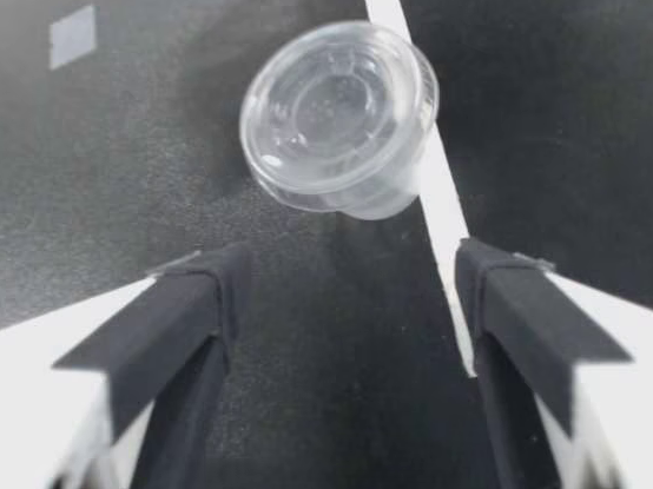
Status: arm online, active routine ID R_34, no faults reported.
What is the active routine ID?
R_34

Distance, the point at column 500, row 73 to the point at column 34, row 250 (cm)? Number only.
14.1

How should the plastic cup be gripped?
Grip it gently around its sides, since thin plastic can crush easily.

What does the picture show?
A clear plastic cup with a lid sits over a white line on a dark surface, with two gripper fingers in front of it.

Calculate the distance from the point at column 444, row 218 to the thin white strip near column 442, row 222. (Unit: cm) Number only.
0.1

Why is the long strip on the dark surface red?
The long strip on the dark surface is white, not red.

